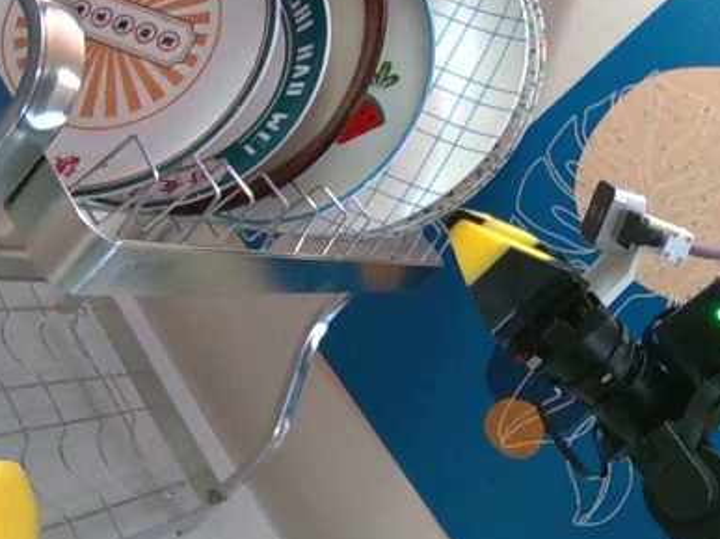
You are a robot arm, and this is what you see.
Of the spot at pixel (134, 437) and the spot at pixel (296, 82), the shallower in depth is the spot at pixel (296, 82).
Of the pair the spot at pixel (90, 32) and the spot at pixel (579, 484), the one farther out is the spot at pixel (579, 484).
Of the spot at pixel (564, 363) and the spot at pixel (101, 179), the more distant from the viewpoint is the spot at pixel (564, 363).
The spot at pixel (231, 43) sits 344 millimetres from the camera.
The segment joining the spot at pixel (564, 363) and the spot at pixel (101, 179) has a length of 304 millimetres.
